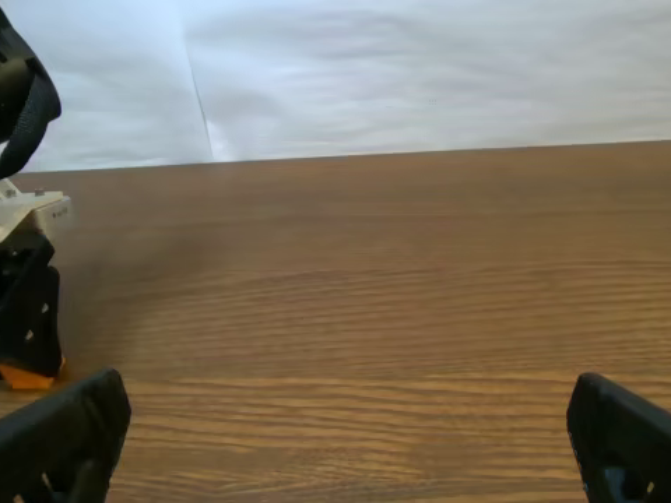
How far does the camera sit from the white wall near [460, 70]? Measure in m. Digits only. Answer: 0.564
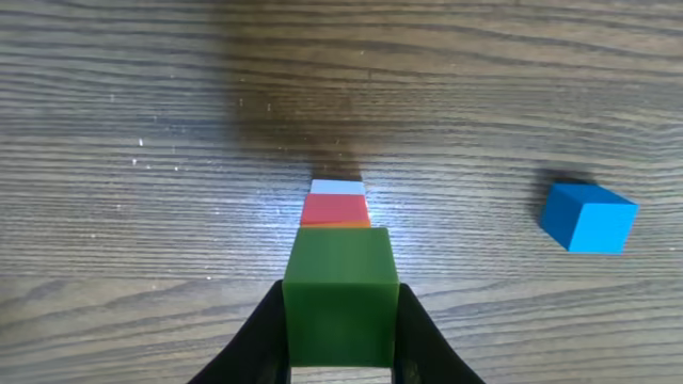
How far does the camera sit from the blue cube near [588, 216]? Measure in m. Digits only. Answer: 0.160
